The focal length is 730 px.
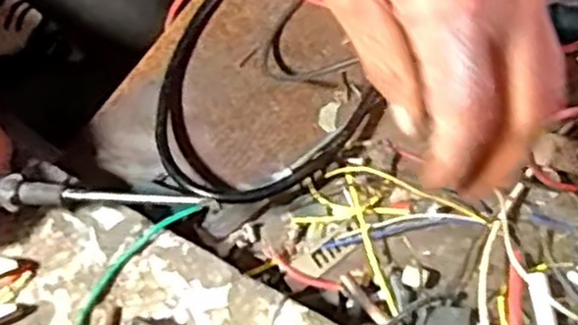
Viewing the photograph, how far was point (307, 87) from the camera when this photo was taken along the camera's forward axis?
1.370 feet

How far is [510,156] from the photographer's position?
0.887 feet

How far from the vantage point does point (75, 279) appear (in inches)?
14.42

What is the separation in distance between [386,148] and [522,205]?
0.079m

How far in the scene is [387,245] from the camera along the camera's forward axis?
375 mm

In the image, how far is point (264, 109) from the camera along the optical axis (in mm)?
418

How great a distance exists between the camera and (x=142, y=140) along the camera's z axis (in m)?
0.429

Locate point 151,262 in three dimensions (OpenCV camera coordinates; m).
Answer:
(-0.061, 0.045, 0.361)

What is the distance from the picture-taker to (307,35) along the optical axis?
430 millimetres

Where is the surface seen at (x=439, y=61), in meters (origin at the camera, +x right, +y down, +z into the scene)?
(0.052, -0.035, 0.247)

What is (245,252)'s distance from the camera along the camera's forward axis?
38.5cm

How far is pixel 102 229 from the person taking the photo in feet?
1.223

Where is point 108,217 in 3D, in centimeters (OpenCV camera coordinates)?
(-8.3, 2.5, 37.4)
